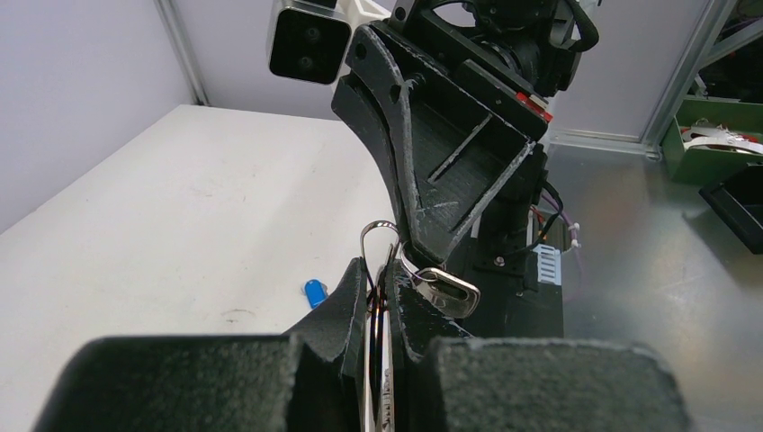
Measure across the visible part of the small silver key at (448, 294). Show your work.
Actual size ~ 2.4 cm
Edges: (418, 279), (475, 308)
Apparent size = sqrt((475 - 418)**2 + (308 - 279)**2) = 64 px
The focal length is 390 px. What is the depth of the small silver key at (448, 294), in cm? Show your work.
Depth = focal length * actual size / apparent size = 390 * 2.4 / 64 = 14.6 cm
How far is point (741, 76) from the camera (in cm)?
112.0
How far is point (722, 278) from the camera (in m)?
0.51
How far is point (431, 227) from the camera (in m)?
0.14
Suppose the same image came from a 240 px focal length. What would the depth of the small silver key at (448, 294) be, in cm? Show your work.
Depth = focal length * actual size / apparent size = 240 * 2.4 / 64 = 9.0 cm
